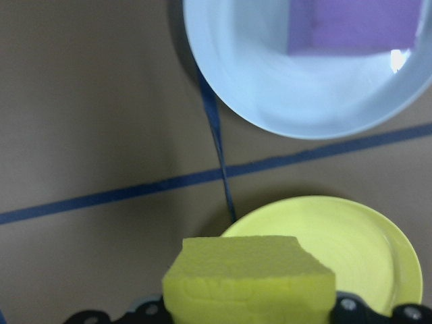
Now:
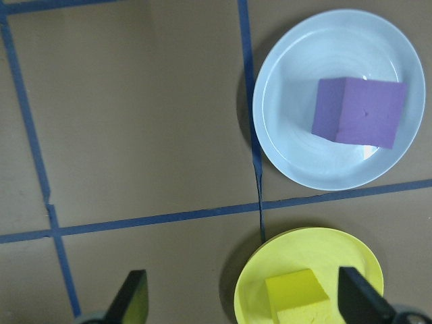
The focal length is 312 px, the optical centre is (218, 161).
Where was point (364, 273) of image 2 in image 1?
[391, 262]
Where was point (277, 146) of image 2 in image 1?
[236, 79]
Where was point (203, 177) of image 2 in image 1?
[135, 137]
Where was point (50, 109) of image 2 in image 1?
out of view
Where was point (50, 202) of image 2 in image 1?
out of view
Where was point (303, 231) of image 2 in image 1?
[291, 206]
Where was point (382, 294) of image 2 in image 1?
[420, 289]
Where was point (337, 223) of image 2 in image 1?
[343, 189]
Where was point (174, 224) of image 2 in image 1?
[107, 207]
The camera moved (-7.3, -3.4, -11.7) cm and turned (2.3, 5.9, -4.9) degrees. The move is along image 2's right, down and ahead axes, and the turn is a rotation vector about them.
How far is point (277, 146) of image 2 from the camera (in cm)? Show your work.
Same point in image 1: (236, 79)
Lens distortion: small
Without the rotation = (236, 79) rotated by (-2.3, -5.9, 4.9) degrees = (210, 93)
Parallax in x = 210 - 277 = -67 px
Pixels from centre = 210 - 218 = -8 px
Depth = (focal length × move right - pixels from centre × move ahead) / parallax = (312 × (-7.3) - (-8) × (-11.7)) / (-67) = (-2277.6 - 93.6) / (-67) = -2371.2 / (-67) = 35.4 cm
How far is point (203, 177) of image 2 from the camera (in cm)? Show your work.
Same point in image 1: (135, 137)
Lens distortion: small
Without the rotation = (135, 137) rotated by (-2.3, -5.9, 4.9) degrees = (102, 140)
Parallax in x = 102 - 203 = -101 px
Pixels from centre = 102 - 218 = -116 px
Depth = (focal length × move right - pixels from centre × move ahead) / parallax = (312 × (-7.3) - (-116) × (-11.7)) / (-101) = (-2277.6 - 1357.2) / (-101) = -3634.8 / (-101) = 36.0 cm
